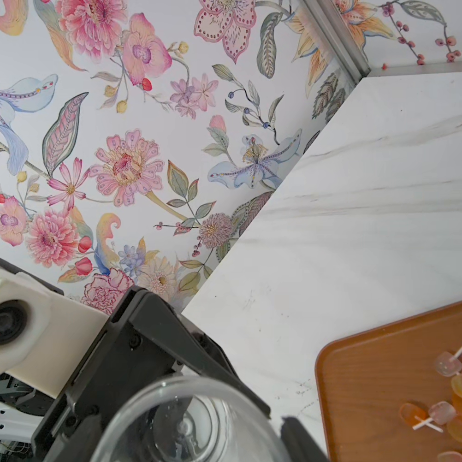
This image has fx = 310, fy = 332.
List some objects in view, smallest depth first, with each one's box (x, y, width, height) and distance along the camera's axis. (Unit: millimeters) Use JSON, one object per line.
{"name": "lollipop", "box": [413, 401, 43, 29], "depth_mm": 308}
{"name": "lollipop", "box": [399, 403, 44, 29], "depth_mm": 326}

